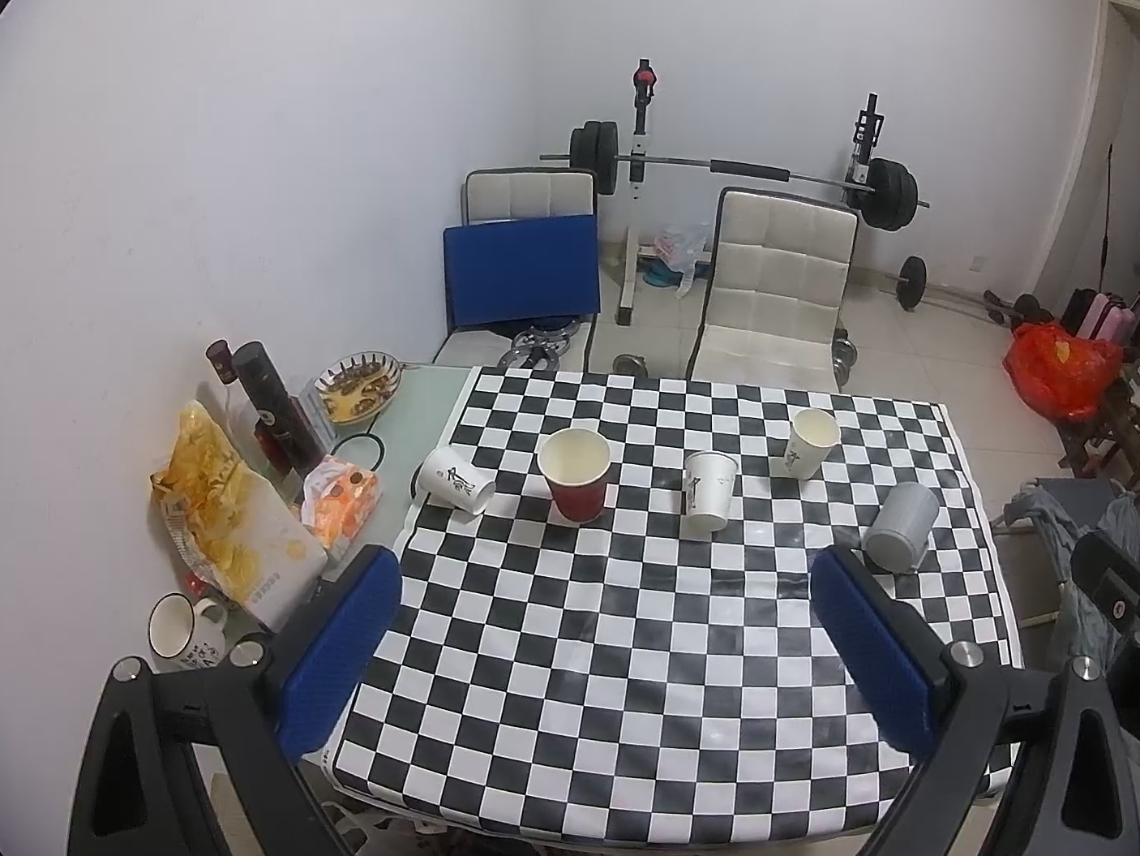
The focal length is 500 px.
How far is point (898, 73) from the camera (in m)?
1.69
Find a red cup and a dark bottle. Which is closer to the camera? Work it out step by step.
Red cup: pixel (575, 461), depth ≈ 61.3 cm
Dark bottle: pixel (255, 369), depth ≈ 52.4 cm
Comparison: 52.4 < 61.3
Closer to the camera: dark bottle
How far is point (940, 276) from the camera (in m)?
2.42
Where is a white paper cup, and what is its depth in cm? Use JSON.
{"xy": [813, 432], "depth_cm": 66.2}
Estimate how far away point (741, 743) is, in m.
0.45
